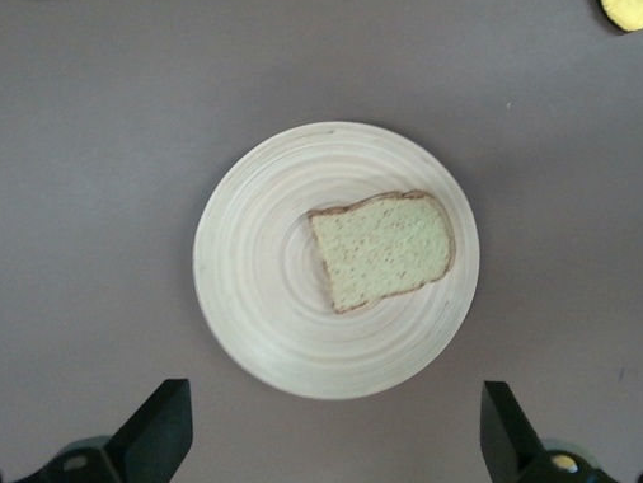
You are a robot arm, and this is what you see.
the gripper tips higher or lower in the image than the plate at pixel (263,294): lower
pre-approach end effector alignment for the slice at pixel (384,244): right by 2.8 cm, then up by 0.8 cm
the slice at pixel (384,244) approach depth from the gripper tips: 36.6 cm
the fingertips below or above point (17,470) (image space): above
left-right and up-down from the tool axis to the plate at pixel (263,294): left by 10.4 cm, then down by 4.7 cm
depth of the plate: 54.0 cm
